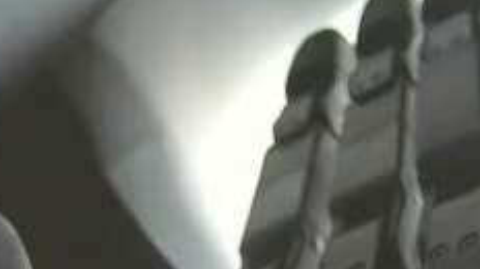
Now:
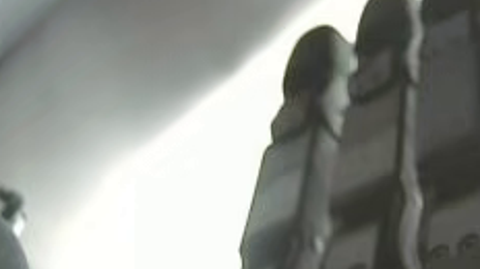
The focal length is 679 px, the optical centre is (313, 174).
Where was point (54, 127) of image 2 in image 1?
[218, 13]
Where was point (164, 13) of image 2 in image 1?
out of view
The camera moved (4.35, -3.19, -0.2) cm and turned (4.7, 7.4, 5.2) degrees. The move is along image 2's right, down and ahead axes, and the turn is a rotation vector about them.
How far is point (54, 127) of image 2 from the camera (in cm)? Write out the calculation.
In image 1: (218, 13)
Lens distortion: small
Corrected for the turn = (218, 13) rotated by (-4.7, -7.4, -5.2) degrees = (117, 81)
Disparity in x = 117 - 54 = 63 px
Pixels from centre = 117 - 313 = -196 px
Depth = (focal length · move right - pixels from centre · move ahead) / disparity = (679 · 4.35 - (-196) · (-0.2)) / 63 = (2953.65 - 39.2) / 63 = 2914.45 / 63 = 46.3 cm
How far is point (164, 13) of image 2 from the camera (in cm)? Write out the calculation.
In image 1: out of view, so can't triangulate
Depth by eye ≈ 42.7 cm
